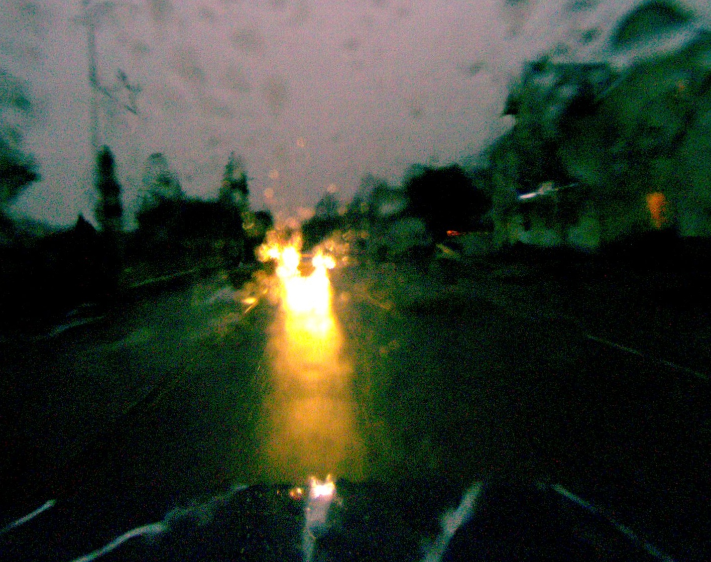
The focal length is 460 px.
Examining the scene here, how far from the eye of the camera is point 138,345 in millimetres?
8021

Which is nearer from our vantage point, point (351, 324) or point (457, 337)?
point (457, 337)

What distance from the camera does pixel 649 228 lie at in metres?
26.1

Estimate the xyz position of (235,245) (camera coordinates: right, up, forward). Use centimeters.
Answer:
(-1178, 338, 4308)

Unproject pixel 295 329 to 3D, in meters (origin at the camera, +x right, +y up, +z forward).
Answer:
(-1.32, -1.00, 9.59)

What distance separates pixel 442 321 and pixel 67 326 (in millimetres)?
7917

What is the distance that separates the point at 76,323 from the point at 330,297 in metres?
7.79

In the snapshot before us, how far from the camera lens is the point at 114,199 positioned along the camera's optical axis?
49.5 feet

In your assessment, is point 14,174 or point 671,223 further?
point 671,223

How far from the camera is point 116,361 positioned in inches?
273

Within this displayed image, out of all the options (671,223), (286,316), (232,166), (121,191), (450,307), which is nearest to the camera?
(286,316)

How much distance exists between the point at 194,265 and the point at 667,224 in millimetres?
26045

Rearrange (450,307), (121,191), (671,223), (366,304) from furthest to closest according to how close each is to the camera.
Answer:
(671,223)
(121,191)
(366,304)
(450,307)

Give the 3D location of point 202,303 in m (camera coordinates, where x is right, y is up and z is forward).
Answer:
(-4.92, -0.72, 14.20)

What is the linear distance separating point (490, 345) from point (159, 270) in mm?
13436

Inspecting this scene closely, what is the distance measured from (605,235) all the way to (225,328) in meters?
22.9

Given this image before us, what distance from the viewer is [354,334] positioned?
9.25m

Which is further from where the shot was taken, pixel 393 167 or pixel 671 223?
pixel 671 223

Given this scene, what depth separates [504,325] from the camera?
33.0ft

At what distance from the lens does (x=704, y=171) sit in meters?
19.2

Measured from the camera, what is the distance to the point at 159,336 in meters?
8.97

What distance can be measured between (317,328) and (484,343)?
356cm

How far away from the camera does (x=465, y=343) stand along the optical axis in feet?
26.5
